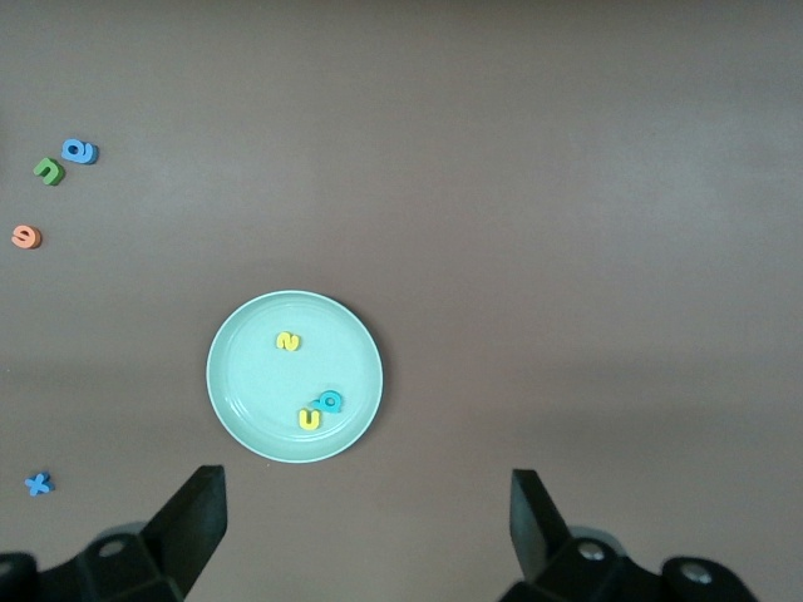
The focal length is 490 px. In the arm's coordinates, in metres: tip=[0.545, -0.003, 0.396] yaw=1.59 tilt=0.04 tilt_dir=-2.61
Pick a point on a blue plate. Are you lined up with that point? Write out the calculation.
Blue plate: at (260, 383)
Where the gripper would land: (398, 326)
Error right in the image ≈ -0.162 m
Error up in the image ≈ -0.064 m
Image right, in the arm's axes = (cos(yaw), sin(yaw)) = (cos(1.59), sin(1.59)) = (-0.019, 1.000)
Image up, in the arm's axes = (-sin(yaw), cos(yaw)) = (-1.000, -0.019)
Move = error right · image right + error up · image up = -0.162 · (-0.019, 1.000) + (-0.064) · (-1.000, -0.019) = (0.067, -0.161) m
Goal = tip + move = (0.545, -0.003) + (0.067, -0.161) = (0.612, -0.164) m
Distance to move = √(0.067² + (-0.161)²) = 0.174 m
Lined up (within 0.02 m)? 0.174 ≥ 0.02, so no
